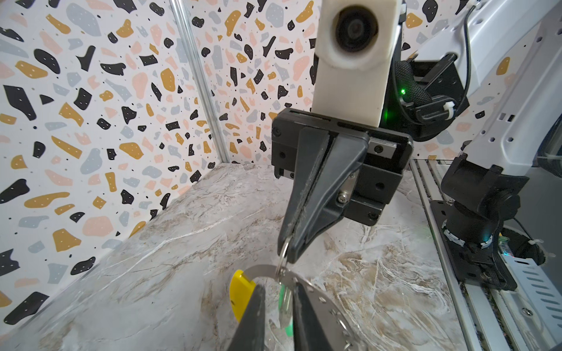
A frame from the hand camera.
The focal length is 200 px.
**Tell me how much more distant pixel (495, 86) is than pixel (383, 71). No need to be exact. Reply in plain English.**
378 mm behind.

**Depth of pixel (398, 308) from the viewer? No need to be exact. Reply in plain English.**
About 301 mm.

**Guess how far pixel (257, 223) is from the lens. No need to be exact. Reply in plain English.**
Its depth is about 506 mm.

